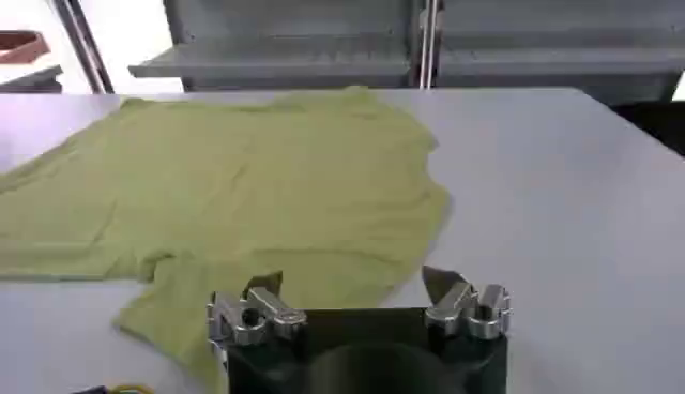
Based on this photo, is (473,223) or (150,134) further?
(150,134)

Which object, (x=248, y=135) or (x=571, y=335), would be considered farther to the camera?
(x=248, y=135)

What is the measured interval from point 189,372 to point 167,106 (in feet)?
1.632

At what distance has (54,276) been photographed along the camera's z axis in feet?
0.947

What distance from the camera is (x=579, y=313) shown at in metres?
0.236

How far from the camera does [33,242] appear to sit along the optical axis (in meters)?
0.322

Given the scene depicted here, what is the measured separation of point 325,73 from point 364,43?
9.48 inches

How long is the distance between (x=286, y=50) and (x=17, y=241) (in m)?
1.020

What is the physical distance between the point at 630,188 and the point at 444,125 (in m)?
0.218

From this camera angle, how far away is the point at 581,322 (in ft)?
0.755

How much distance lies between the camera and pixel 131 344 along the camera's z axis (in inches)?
9.25

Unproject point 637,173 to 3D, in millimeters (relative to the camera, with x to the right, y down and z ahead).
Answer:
(305, -29, 359)

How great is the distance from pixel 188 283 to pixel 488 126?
402mm

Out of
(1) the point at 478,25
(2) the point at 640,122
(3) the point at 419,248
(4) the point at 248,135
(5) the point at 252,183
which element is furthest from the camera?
(1) the point at 478,25

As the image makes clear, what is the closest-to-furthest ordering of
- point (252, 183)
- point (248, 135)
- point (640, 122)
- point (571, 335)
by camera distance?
1. point (571, 335)
2. point (252, 183)
3. point (248, 135)
4. point (640, 122)

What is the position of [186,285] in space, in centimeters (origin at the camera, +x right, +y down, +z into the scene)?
(-12.4, 6.5, 27.2)

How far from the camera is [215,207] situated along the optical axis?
0.352 meters

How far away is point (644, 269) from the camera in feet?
0.861

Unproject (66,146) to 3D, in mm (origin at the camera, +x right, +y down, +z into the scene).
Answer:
(-390, -78, 484)

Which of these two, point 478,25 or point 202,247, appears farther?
point 478,25

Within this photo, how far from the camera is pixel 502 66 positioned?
3.231ft

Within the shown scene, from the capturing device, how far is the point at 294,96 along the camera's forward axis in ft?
1.957

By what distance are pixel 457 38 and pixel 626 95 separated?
0.753 meters
